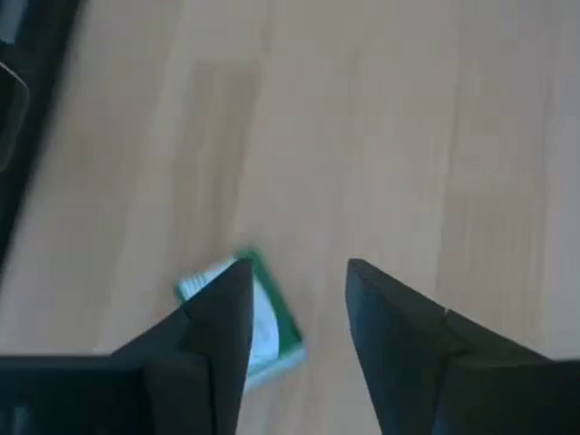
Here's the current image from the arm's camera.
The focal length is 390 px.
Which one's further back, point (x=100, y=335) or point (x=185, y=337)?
Point (x=100, y=335)
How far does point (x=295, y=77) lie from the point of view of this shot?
18.8 centimetres
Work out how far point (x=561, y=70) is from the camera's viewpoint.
19.6 centimetres
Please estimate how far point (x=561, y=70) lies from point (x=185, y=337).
21.8 centimetres
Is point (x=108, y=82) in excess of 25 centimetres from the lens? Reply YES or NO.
NO
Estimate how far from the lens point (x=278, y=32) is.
19.1 centimetres
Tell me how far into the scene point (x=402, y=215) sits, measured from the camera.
18.1 centimetres
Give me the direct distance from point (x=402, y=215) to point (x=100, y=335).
14.3 centimetres
